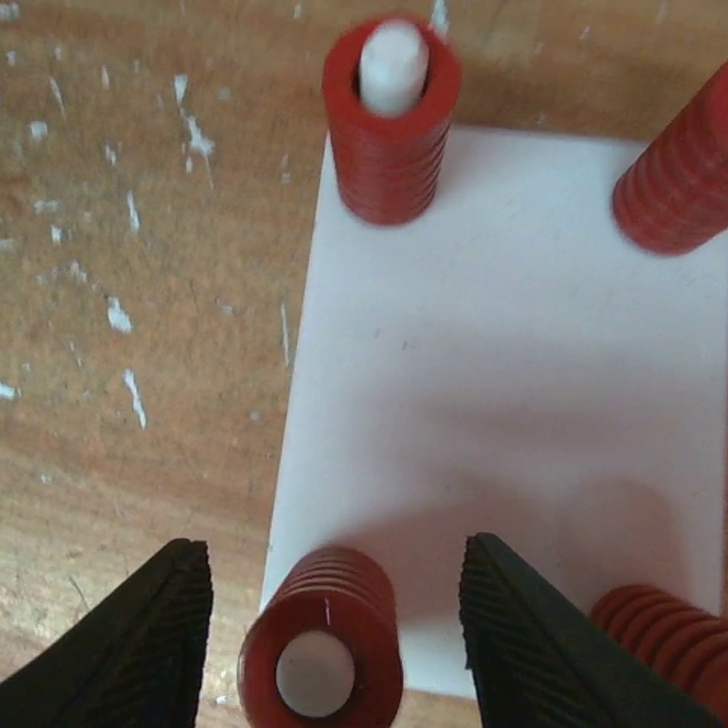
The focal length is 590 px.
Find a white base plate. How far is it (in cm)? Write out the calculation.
Pixel: (505, 379)
Edges: (289, 395), (727, 436)
Apparent size = √((727 − 289)² + (436 − 395)²) = 440 px
Physical size ≈ 11.9 cm
Distance = focal length × physical size ÷ apparent size = 590 × 11.9 ÷ 440 = 16.0 cm
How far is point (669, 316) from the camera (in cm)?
16.3
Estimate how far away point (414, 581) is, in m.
0.157
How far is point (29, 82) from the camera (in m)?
0.204
